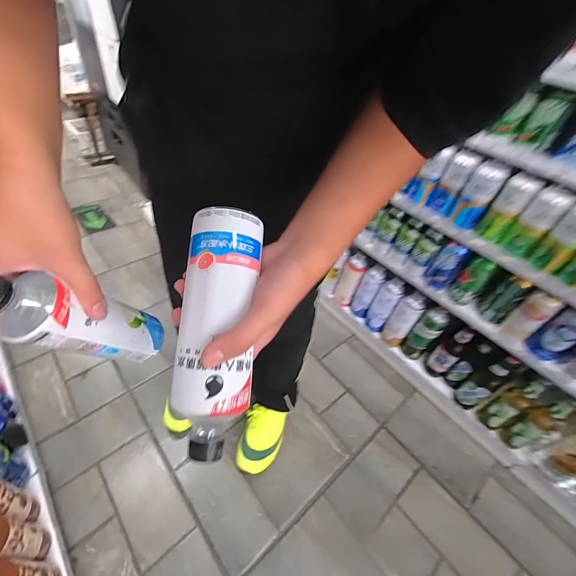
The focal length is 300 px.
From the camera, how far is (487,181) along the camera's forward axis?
74.4 centimetres

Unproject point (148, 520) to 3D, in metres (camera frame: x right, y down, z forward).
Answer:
(-0.365, 0.605, 0.789)

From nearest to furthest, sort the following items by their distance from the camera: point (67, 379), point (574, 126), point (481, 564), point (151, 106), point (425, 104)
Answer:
point (425, 104), point (151, 106), point (574, 126), point (481, 564), point (67, 379)

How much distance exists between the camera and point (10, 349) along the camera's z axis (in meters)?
0.97

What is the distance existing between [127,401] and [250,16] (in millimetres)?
1061

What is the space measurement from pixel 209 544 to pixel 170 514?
126mm

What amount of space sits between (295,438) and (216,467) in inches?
10.00

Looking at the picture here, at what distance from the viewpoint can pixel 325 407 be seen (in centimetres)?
106.1

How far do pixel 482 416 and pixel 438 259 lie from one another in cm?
55.0

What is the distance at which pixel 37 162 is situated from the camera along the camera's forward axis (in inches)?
9.74

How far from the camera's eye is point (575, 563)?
2.735ft

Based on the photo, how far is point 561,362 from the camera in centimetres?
77.3

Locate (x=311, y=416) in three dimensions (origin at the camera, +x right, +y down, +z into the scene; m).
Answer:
(0.074, 0.431, 1.034)

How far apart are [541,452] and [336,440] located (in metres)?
0.60

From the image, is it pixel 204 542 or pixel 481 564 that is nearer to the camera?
pixel 204 542

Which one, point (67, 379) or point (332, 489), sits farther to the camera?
point (67, 379)

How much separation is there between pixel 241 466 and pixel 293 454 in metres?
0.17

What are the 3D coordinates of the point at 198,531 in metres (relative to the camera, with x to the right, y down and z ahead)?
(-0.232, 0.621, 0.781)

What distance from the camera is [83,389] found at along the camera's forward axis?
0.99m

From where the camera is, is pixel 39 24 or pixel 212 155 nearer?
pixel 39 24

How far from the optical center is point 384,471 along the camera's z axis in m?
0.93

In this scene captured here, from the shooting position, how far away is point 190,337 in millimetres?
245

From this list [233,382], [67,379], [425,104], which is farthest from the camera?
[67,379]
